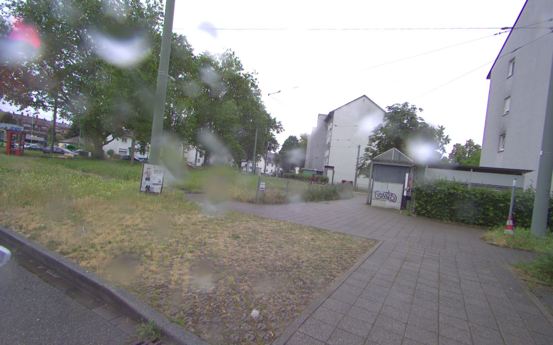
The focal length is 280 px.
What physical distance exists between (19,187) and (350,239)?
7901 millimetres

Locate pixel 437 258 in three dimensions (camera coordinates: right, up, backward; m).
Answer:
(3.38, -1.59, -6.00)

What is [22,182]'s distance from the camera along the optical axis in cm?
664

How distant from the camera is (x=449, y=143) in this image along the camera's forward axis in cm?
6537

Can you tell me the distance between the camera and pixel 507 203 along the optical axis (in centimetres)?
1093

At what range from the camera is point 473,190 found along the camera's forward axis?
458 inches

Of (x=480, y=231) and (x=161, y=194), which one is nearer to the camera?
(x=161, y=194)

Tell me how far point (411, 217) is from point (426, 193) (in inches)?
47.2

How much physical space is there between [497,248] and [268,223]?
240 inches

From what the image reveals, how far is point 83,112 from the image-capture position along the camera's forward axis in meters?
26.0

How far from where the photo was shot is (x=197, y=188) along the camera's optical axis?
50.8ft

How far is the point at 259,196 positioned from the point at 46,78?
25382mm

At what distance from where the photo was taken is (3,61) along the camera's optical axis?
23.6 m

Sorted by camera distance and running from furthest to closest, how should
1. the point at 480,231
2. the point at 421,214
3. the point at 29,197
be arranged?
the point at 421,214 > the point at 480,231 > the point at 29,197

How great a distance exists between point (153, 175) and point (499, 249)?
33.2 feet

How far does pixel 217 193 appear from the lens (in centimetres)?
1371

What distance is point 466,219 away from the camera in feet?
38.0

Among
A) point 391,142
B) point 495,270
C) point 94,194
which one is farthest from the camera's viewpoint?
point 391,142

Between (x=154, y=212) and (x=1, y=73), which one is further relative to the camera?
(x=1, y=73)

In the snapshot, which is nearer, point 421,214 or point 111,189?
point 111,189

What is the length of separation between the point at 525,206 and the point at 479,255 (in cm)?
615

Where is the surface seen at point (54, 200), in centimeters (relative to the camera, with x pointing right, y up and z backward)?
(-514, -46, -654)

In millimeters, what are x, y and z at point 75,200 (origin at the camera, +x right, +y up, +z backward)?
(-4959, -473, -6982)
